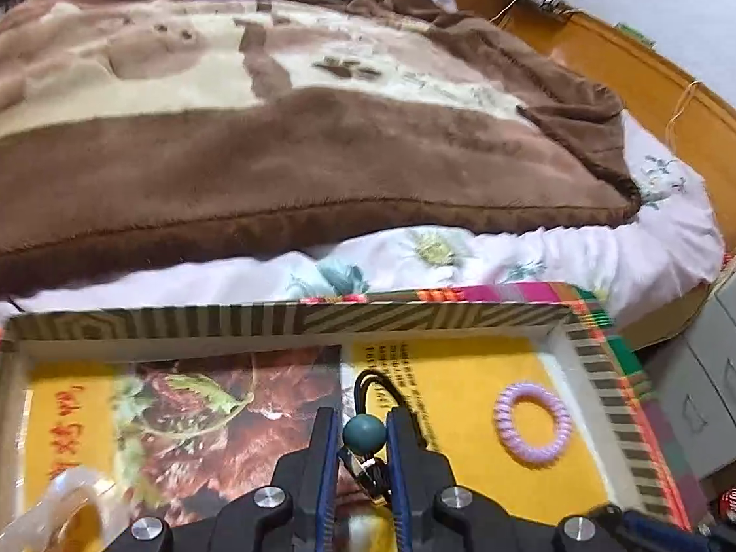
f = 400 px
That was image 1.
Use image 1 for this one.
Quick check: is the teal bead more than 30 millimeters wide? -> no
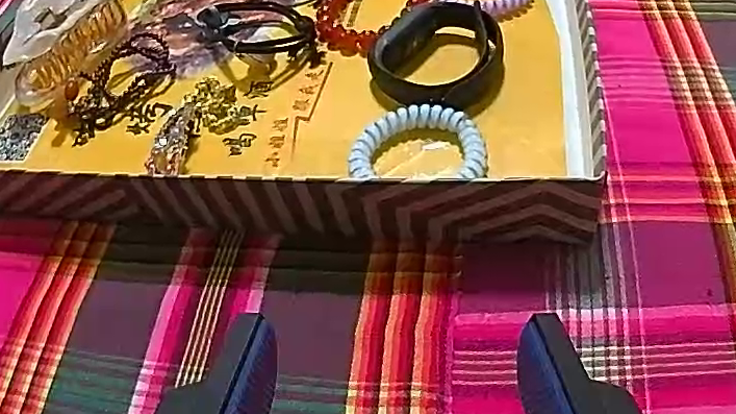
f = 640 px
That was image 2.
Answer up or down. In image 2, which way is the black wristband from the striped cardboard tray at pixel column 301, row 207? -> up
